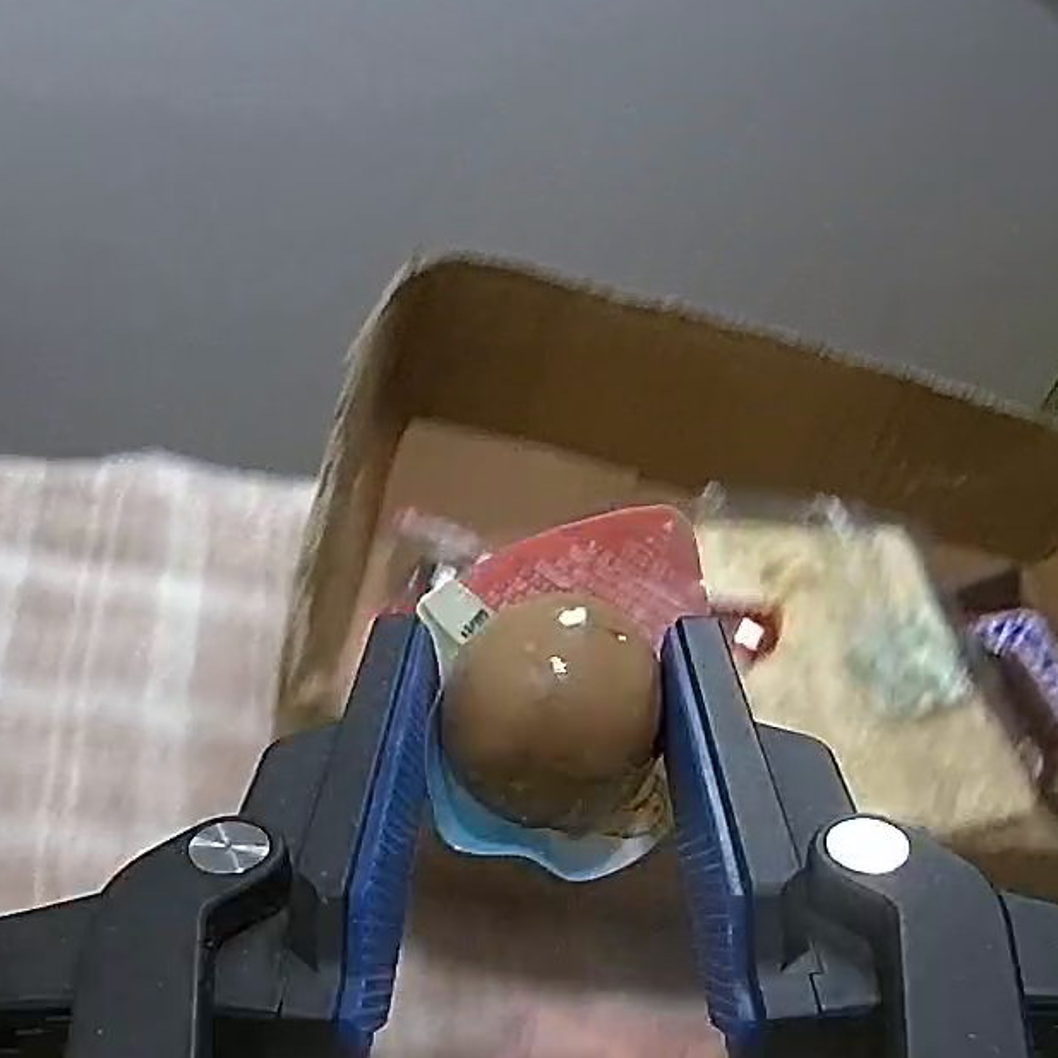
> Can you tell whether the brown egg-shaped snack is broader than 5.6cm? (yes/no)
No
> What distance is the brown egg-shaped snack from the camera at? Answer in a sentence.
The distance from the camera to the brown egg-shaped snack is 10.9cm.
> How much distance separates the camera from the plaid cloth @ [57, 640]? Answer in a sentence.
The plaid cloth @ [57, 640] has a depth from the camera of 23.7cm.
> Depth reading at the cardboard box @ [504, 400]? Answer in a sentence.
In camera coordinates, the cardboard box @ [504, 400] has a depth of 33.4cm.
